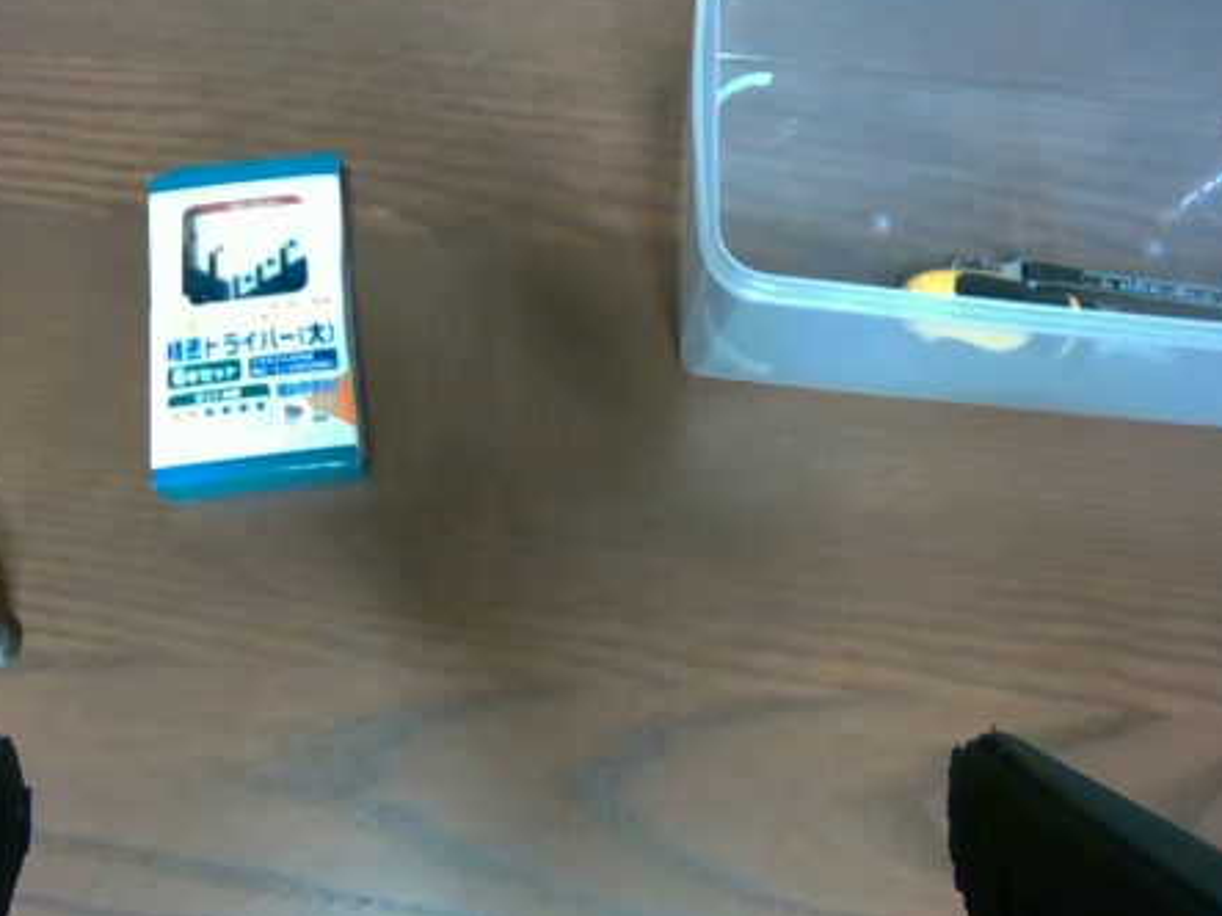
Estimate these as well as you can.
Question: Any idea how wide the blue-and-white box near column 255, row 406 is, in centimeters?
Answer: approx. 7.7 centimeters

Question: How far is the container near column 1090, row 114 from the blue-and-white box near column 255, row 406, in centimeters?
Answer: approx. 39.1 centimeters

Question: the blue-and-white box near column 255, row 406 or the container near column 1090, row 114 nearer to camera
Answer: the blue-and-white box

